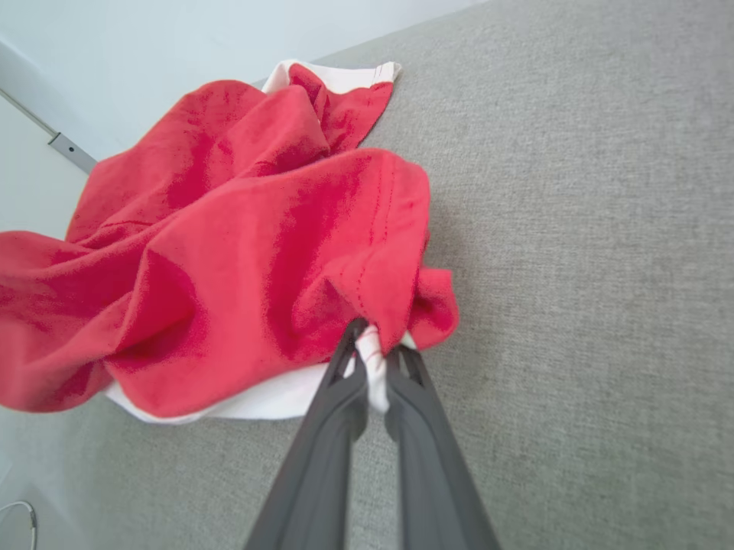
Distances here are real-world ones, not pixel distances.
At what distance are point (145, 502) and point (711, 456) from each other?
0.22m

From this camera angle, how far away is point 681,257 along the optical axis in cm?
11.5

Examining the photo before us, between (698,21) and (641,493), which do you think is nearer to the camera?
(641,493)

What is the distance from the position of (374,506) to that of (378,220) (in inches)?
3.97

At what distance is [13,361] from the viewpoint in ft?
0.52

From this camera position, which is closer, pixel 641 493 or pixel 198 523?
pixel 641 493

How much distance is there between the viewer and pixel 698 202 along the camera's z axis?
0.394 feet

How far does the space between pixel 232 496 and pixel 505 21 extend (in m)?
0.29

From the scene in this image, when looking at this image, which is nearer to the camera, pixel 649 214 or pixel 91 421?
pixel 649 214

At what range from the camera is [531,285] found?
136mm

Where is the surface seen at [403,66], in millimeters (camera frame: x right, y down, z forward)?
(24, -138, 249)

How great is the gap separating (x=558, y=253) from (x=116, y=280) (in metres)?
0.18

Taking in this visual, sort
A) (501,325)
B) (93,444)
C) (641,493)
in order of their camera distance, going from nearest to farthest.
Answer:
(641,493), (501,325), (93,444)

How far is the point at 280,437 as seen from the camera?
0.16m

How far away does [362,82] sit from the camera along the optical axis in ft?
0.80

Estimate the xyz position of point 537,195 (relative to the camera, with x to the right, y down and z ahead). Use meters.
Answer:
(0.069, -0.032, 0.151)

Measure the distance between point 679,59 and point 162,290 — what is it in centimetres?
23.1

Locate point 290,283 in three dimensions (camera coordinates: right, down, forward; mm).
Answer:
(-27, 3, 135)

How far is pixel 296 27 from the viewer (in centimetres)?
57.9

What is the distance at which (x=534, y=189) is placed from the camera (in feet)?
0.50

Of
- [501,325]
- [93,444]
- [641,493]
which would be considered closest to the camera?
[641,493]

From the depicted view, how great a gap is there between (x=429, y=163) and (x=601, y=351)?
0.12 meters

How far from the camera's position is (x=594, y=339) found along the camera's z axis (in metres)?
0.12
